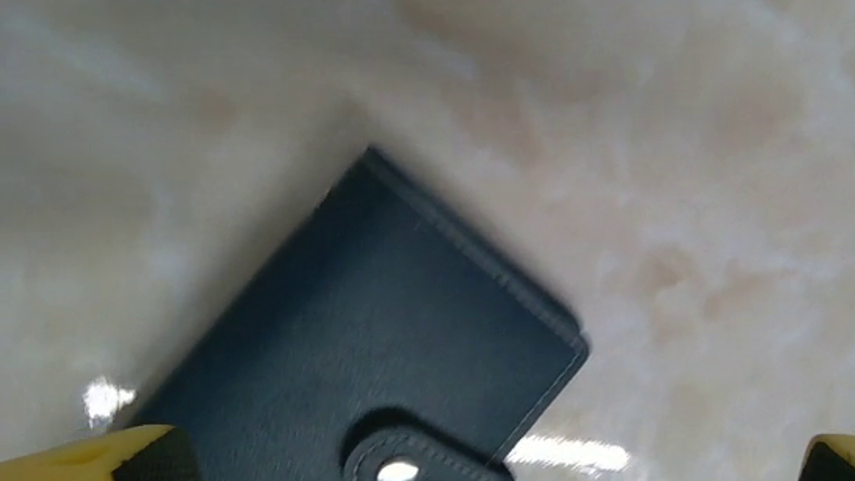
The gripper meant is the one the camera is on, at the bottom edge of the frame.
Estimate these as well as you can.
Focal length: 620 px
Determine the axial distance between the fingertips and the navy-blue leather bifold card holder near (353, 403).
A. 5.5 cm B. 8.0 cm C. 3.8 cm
C
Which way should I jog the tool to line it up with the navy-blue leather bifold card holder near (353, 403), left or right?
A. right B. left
B
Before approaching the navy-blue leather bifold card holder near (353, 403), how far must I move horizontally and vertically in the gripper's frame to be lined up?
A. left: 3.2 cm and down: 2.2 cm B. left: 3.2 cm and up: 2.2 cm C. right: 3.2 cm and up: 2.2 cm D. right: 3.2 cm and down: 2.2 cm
A
